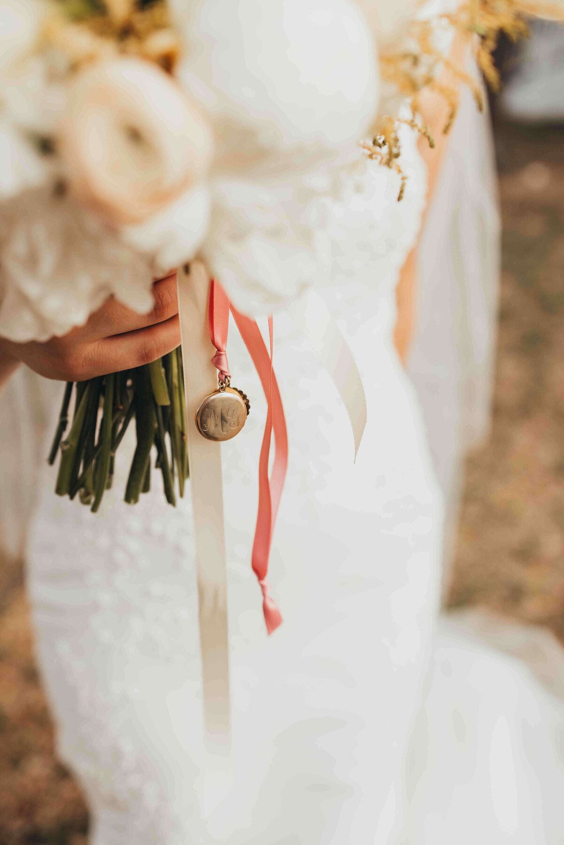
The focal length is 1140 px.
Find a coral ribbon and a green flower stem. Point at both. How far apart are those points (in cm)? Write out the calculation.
Coral ribbon: at (271, 426), depth ~ 74.0 cm
Green flower stem: at (175, 424), depth ~ 80.4 cm
Difference across the image ~ 6.9 cm
Depth difference = 80.4 - 74.0 = 6.4 cm
Total distance = sqrt(difference across the image**2 + depth difference**2) = sqrt(6.9**2 + 6.4**2) = 9.4 cm
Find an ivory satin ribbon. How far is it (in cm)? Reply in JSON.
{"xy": [206, 531], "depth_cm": 71.9}
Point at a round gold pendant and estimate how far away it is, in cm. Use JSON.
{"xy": [223, 414], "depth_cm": 68.8}
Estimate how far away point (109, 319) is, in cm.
69.9
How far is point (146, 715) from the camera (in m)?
0.881
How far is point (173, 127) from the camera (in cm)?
48.7
